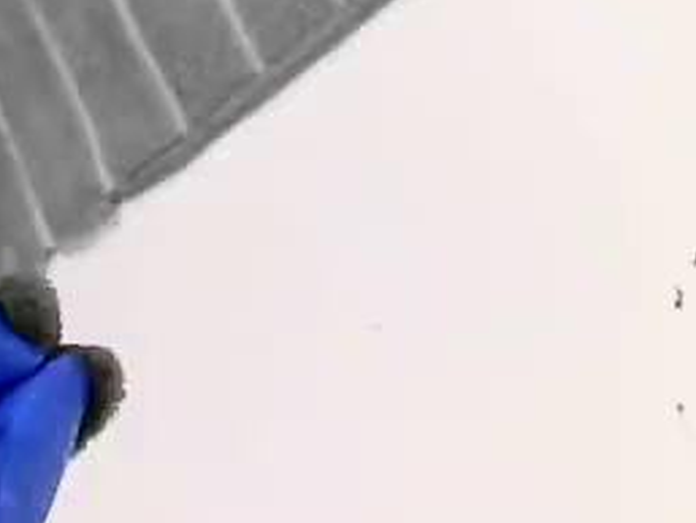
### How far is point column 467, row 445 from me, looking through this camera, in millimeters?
Somewhere near 260 mm.

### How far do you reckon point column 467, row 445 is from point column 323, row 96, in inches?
About 3.3 in, straight-line.

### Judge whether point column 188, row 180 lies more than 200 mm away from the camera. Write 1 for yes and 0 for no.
1

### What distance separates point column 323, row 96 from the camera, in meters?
0.281 m from the camera.

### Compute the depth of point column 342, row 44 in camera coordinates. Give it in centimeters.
The camera is 28.1 cm from point column 342, row 44.

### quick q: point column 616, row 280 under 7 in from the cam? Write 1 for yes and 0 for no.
0

